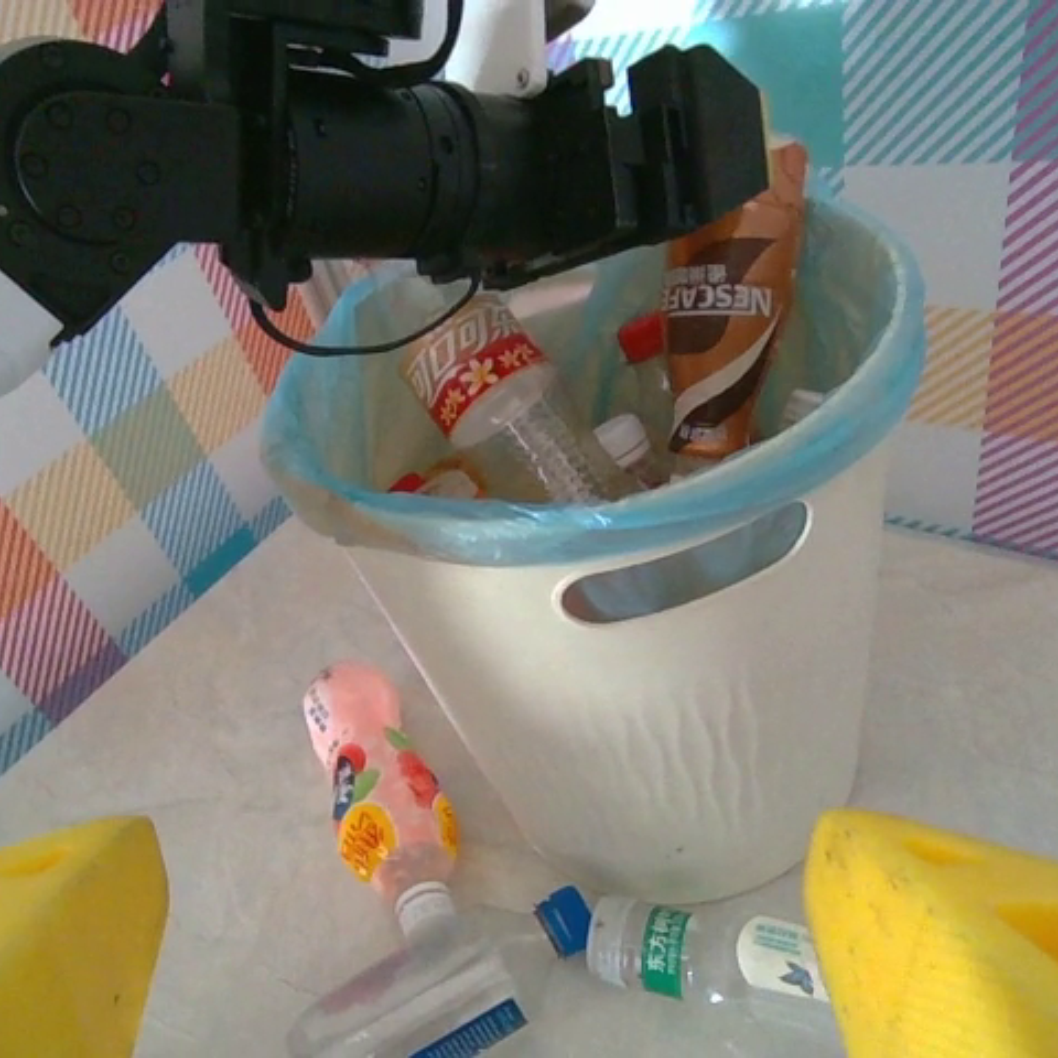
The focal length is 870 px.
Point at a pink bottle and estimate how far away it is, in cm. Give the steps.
Position in the image: (393, 814)
Opposite edges: (333, 819), (431, 773)
Apparent span = sqrt((431 - 333)**2 + (819 - 773)**2) = 108 px
True span ~ 6.3 cm
Depth = focal length * true span / apparent span = 870 * 6.3 / 108 = 50.8 cm
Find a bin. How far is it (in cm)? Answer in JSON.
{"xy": [646, 662], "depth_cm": 31.2}
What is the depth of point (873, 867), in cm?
7.9
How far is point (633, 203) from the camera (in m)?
0.297
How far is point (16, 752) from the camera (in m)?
0.774
